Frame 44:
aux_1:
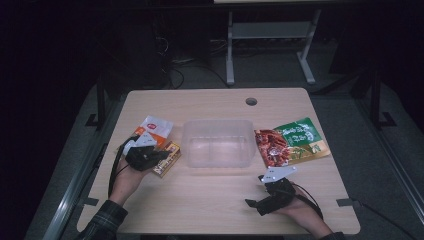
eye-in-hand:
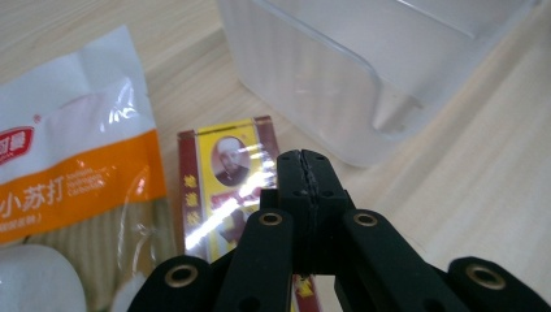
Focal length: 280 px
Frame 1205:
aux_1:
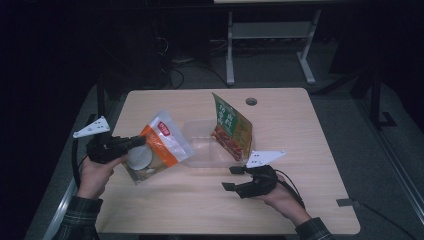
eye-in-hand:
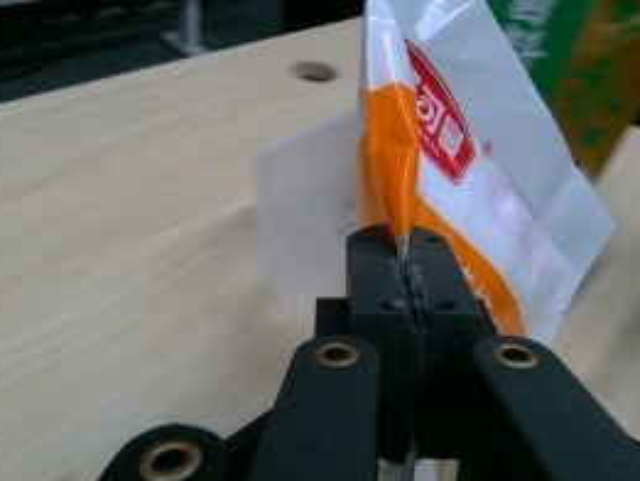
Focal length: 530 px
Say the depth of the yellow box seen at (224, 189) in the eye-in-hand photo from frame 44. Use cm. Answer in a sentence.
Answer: Relative to the camera, the yellow box seen at (224, 189) in the eye-in-hand photo from frame 44 sits at a depth of 15.3 centimeters.
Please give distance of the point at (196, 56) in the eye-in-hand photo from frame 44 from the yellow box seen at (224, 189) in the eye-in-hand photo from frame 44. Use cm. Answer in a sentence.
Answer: As the crow flies, the point at (196, 56) in the eye-in-hand photo from frame 44 to the yellow box seen at (224, 189) in the eye-in-hand photo from frame 44 is 13.8 centimeters.
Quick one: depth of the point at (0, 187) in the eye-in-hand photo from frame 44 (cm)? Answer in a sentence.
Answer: The point at (0, 187) in the eye-in-hand photo from frame 44 lies at roughly 16.0 centimeters from the camera.
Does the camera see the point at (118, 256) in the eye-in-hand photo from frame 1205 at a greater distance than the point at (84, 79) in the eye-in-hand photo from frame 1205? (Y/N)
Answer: N
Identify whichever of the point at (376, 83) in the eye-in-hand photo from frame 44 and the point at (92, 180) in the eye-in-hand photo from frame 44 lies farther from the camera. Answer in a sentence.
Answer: When the point at (376, 83) in the eye-in-hand photo from frame 44 and the point at (92, 180) in the eye-in-hand photo from frame 44 are compared by camera distance, the farther is the point at (92, 180) in the eye-in-hand photo from frame 44.
